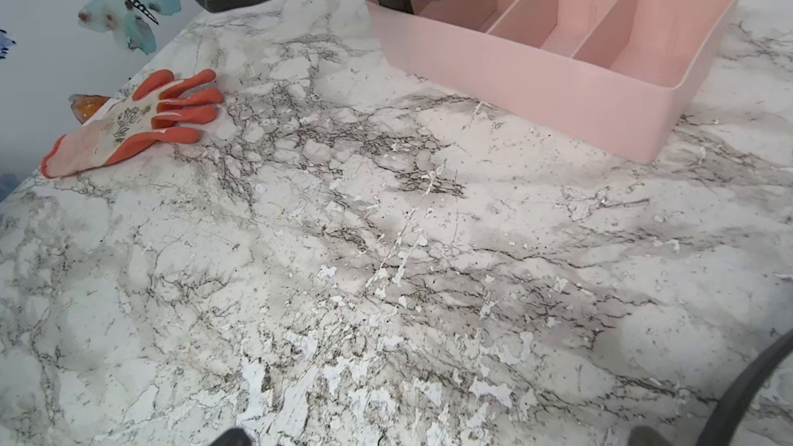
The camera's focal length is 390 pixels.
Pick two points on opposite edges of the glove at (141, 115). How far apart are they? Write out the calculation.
Actual size ≈ 21.3 cm
Endpoints: (61, 137), (221, 94)
Size in the image = sqrt((221 - 61)^2 + (137 - 94)^2) = 166 px
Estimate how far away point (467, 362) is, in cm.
25.4
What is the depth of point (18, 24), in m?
0.487
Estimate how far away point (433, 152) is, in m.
0.348
